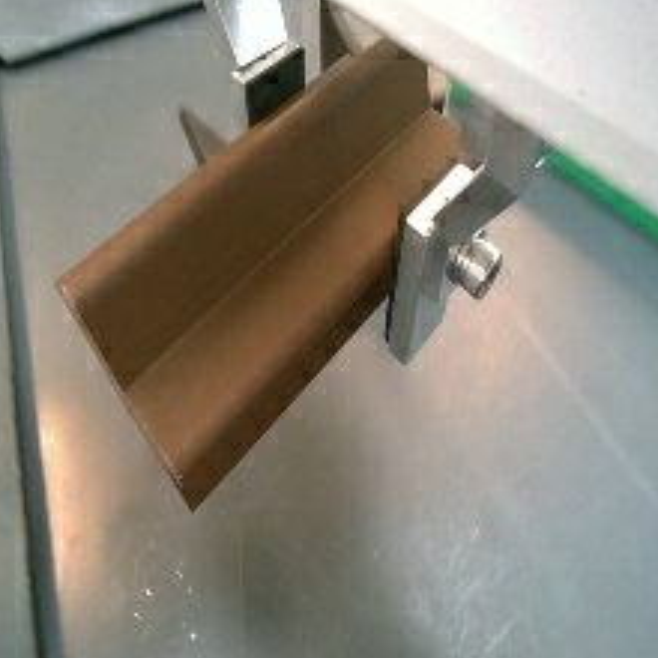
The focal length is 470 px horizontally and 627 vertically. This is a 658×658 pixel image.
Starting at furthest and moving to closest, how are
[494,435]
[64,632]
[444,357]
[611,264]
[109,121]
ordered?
[109,121] > [611,264] > [444,357] > [494,435] > [64,632]

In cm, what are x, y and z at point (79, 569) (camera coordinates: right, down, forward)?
(-10.6, 7.7, 19.3)

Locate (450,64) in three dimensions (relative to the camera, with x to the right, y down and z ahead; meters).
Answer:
(0.019, -0.031, 0.073)

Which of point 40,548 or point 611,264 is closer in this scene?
point 40,548

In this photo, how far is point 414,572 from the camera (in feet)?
0.626

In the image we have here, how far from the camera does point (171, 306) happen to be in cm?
11.6

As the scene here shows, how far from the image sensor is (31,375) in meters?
0.241

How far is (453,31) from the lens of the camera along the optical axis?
0.233 feet

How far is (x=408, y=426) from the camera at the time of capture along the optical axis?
22.4 cm

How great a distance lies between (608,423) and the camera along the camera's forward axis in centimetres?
22.3

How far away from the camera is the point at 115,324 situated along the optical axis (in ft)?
0.355

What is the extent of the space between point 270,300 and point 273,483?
10.5 cm

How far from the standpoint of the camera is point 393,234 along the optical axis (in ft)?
0.442

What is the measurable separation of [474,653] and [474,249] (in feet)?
0.419

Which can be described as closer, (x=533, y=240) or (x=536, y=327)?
(x=536, y=327)

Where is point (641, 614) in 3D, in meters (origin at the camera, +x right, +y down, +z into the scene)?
(0.123, 0.084, 0.182)

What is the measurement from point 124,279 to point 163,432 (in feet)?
0.093

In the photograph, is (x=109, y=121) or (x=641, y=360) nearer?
(x=641, y=360)

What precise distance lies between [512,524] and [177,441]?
0.505 feet

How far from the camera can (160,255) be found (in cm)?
11.1

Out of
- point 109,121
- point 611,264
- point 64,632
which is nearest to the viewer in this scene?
point 64,632

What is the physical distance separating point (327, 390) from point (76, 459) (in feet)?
0.404

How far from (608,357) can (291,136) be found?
19.7 centimetres
